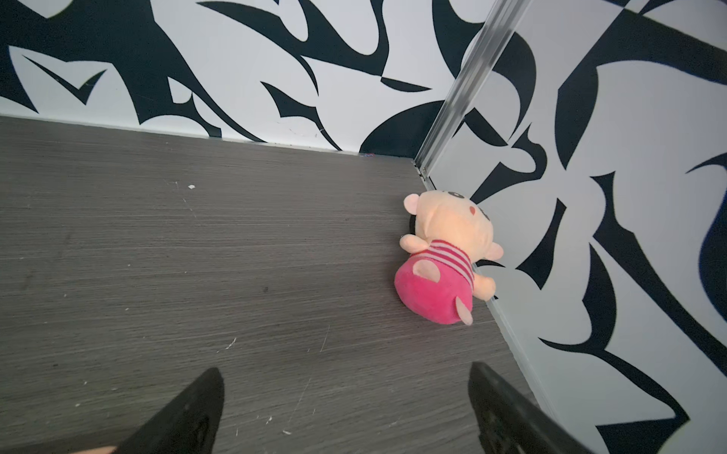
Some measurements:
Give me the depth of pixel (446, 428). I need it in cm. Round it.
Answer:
25 centimetres
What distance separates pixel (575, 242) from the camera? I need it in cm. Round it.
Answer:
32 centimetres
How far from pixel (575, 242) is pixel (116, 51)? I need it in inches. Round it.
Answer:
26 inches
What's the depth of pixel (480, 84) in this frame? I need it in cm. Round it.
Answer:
46 centimetres
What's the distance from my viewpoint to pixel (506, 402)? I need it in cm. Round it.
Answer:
7 centimetres
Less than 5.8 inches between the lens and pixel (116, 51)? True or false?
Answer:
False
